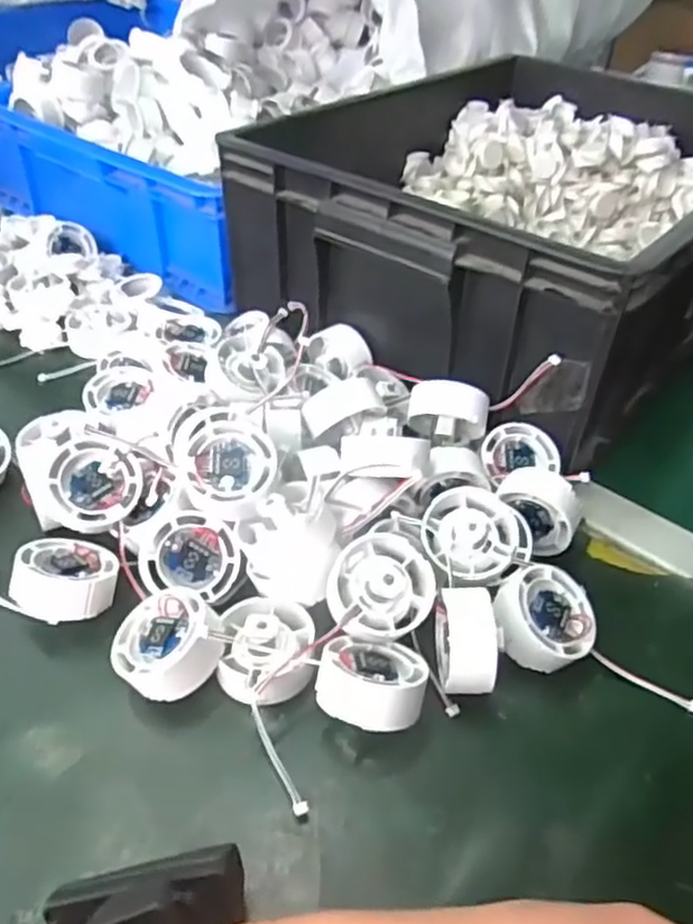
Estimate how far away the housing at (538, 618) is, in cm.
40.7
